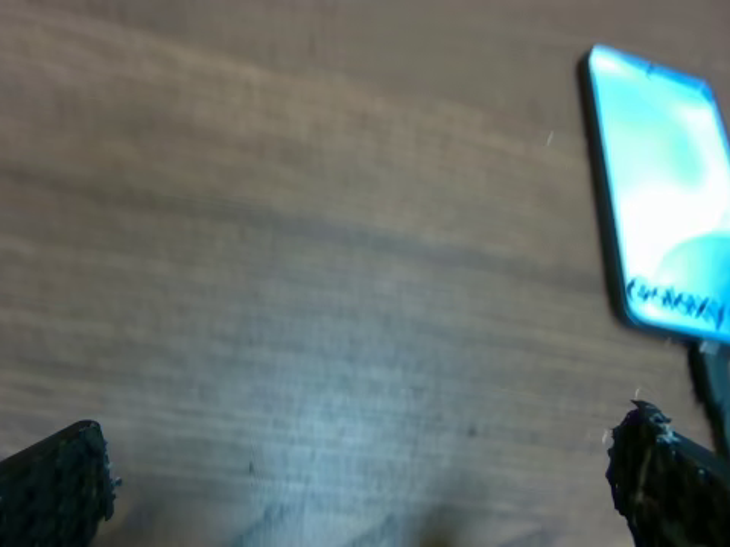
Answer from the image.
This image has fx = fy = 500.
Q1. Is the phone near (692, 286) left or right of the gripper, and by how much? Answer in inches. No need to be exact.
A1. 5 in right, approximately.

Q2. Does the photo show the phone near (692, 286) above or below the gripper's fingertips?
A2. The phone near (692, 286) appears above the gripper's fingertips in the photo.

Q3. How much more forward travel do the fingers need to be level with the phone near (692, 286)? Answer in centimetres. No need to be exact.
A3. About 10 cm.

